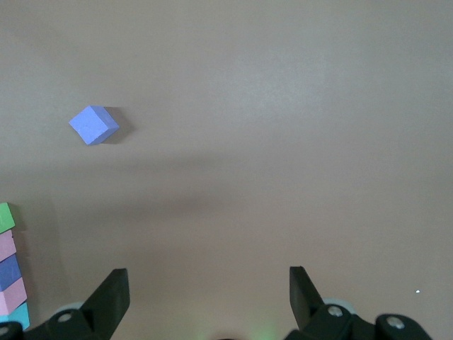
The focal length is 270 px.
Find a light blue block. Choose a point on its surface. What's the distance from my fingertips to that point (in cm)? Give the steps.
Where the fingertips would meet: pixel (210, 270), depth ≈ 16.4 cm
Light blue block: pixel (95, 125), depth ≈ 54.7 cm
Ahead = object depth - fingertip depth = 54.7 - 16.4 = 38.3 cm
Right of the fingertips ≈ -25.7 cm
Down from the fingertips ≈ -15.1 cm
Distance = sqrt(ahead^2 + right^2 + down^2) = sqrt(38.3^2 + (-25.7)^2 + (-15.1)^2) = 48.5 cm
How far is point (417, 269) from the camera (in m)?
0.668
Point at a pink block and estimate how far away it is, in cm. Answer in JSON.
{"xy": [7, 241], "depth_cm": 64.3}
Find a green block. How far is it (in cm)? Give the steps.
Pixel: (7, 222)
Edge pixels: (7, 203), (7, 229)
Span in the image = 229 - 203 = 26 px
True span ≈ 6.2 cm
Distance from the camera = focal length * true span / span in the image = 270 * 6.2 / 26 = 64.4 cm
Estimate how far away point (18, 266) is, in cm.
67.4
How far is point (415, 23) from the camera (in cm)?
56.5
